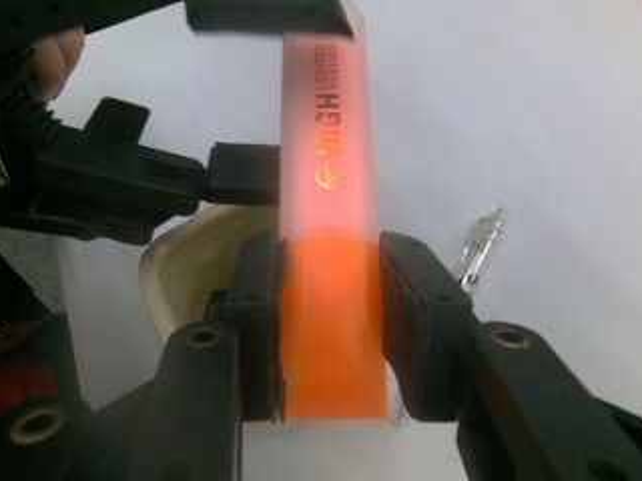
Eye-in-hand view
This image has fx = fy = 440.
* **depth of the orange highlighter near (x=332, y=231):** 3.9 in.
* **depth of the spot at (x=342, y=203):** 4.0 in.
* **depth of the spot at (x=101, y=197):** 5.3 in.
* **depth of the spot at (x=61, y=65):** 5.4 in.
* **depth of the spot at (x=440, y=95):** 13.4 in.
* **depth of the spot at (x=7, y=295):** 17.7 in.
